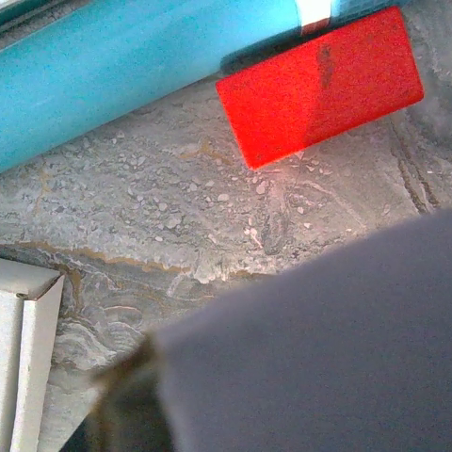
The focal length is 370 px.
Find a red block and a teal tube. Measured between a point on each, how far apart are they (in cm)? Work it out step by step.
Red block: pixel (352, 75), depth ≈ 11.2 cm
Teal tube: pixel (116, 56), depth ≈ 10.8 cm
Gap in the image plane ≈ 7.1 cm
Depth gap = 11.2 - 10.8 = 0.4 cm
Total distance = sqrt(gap in the image plane^2 + depth gap^2) = sqrt(7.1^2 + 0.4^2) = 7.1 cm
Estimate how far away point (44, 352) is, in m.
0.145
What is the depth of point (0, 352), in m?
0.127
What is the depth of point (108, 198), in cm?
14.8
